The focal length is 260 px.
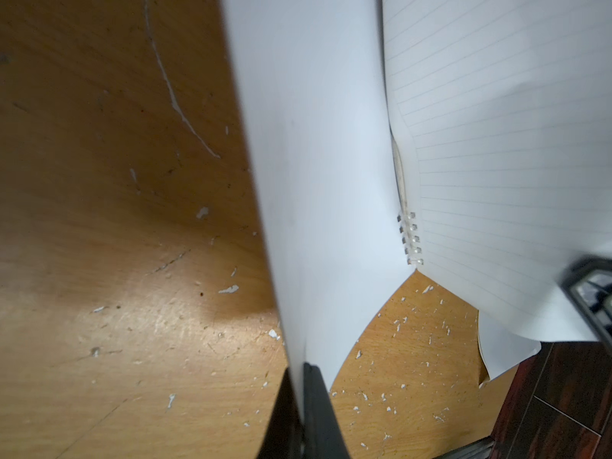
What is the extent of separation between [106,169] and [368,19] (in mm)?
146

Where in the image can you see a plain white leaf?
(317, 178)

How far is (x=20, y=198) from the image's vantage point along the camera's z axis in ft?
0.302

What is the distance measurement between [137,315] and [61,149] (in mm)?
76

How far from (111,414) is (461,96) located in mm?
228

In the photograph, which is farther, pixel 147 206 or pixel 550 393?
pixel 550 393

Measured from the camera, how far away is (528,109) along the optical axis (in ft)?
0.346

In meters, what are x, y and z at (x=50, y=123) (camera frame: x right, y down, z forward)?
(-0.096, -0.037, 0.092)

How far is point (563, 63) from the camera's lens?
9.2cm

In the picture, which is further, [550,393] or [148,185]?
[550,393]

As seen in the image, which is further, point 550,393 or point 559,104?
point 550,393

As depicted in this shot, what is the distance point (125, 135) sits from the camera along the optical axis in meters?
0.106

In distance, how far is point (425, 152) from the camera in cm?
14.9

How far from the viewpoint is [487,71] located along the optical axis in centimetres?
11.2

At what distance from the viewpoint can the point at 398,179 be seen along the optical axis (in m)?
0.180

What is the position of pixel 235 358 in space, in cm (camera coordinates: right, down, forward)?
(-4.6, 7.9, 16.4)

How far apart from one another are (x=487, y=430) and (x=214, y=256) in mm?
820

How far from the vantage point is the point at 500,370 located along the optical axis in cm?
45.8
